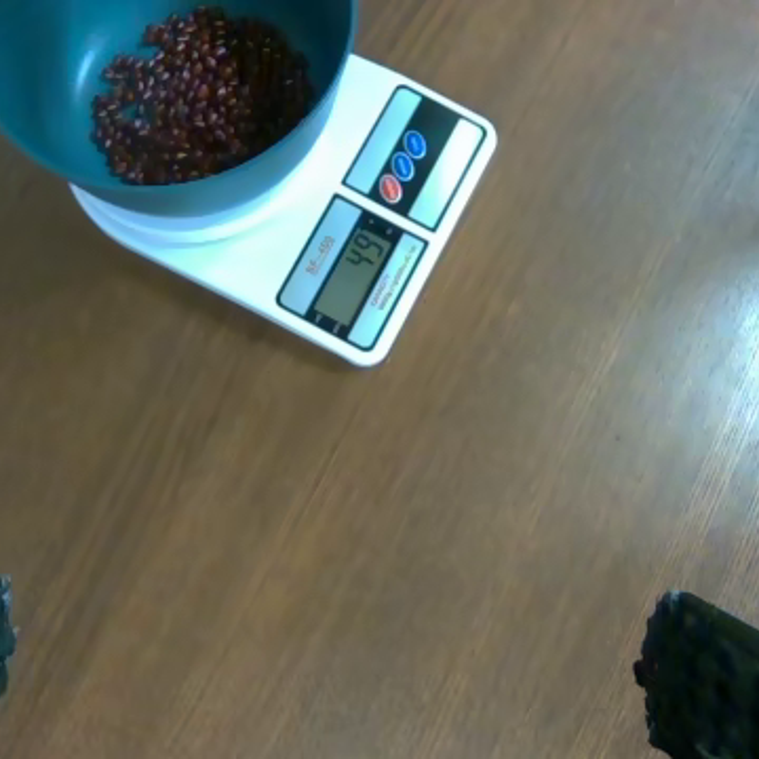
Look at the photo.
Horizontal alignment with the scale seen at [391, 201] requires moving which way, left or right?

right

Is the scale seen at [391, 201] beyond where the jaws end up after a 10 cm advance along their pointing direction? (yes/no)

Yes

